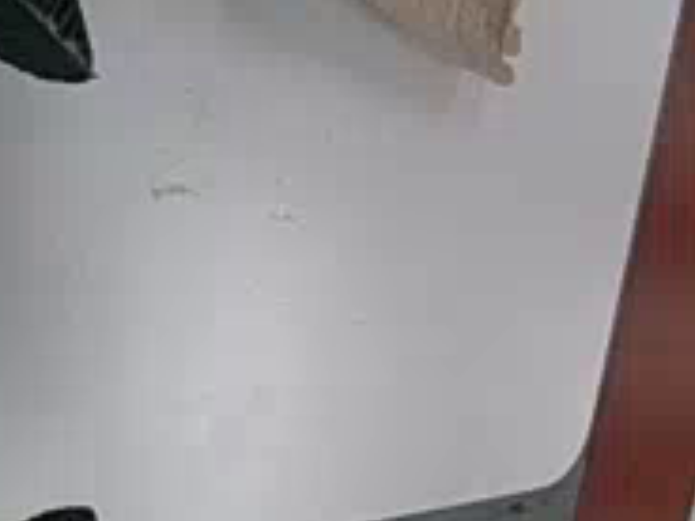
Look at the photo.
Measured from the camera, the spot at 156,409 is 30.1 centimetres away.
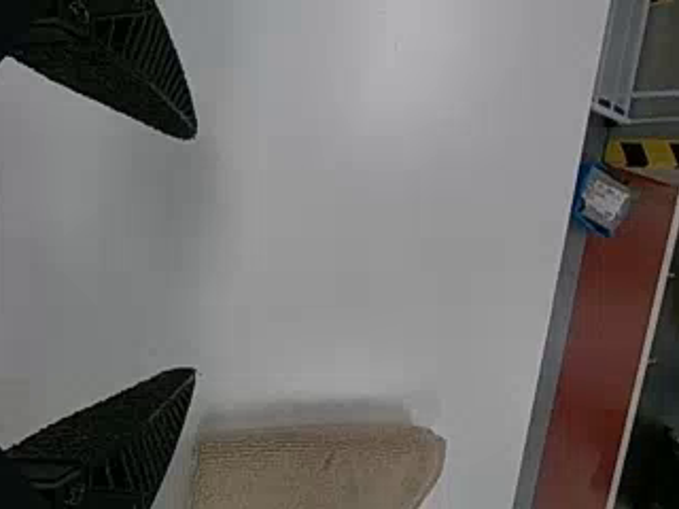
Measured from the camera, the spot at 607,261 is 202.1 centimetres away.
